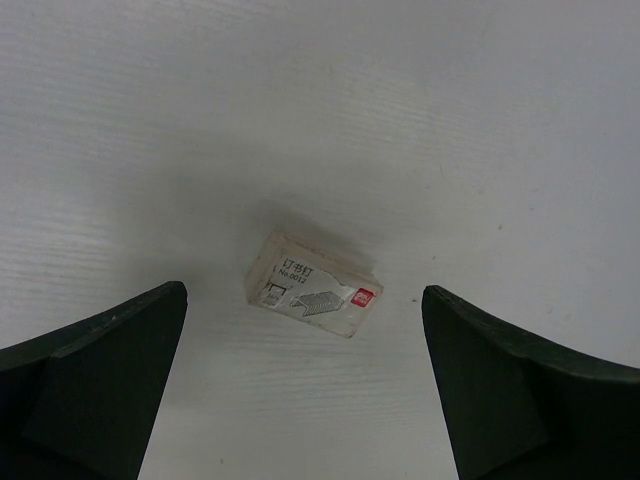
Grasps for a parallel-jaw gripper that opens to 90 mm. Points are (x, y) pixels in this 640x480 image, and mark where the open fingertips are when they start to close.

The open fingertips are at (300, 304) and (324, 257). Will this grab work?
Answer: No

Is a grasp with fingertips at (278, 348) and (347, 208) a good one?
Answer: Yes

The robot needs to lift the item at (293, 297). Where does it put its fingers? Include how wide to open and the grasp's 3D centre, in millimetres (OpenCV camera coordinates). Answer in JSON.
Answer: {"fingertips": [[285, 329], [341, 230]], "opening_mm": 53, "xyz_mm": [-2, 16, 178]}

